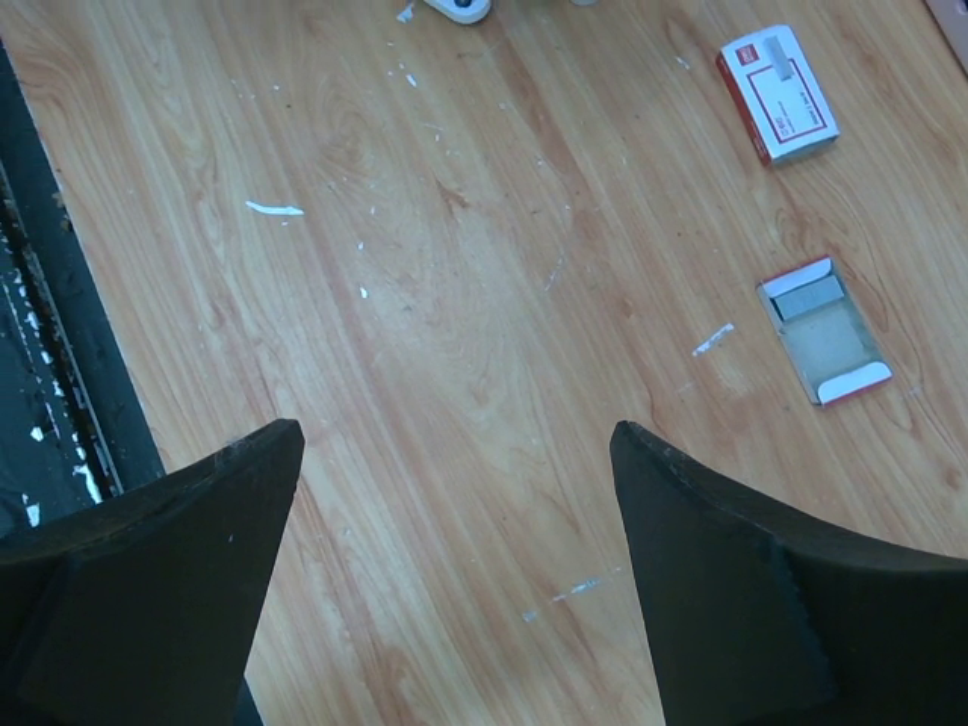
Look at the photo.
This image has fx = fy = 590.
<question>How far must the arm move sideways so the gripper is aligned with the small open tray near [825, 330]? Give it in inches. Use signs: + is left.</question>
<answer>-7.2</answer>
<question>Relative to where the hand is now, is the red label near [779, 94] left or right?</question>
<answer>right</answer>
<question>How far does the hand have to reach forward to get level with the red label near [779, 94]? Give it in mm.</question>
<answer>224</answer>
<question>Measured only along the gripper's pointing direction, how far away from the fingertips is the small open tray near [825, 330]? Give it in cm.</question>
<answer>12.4</answer>
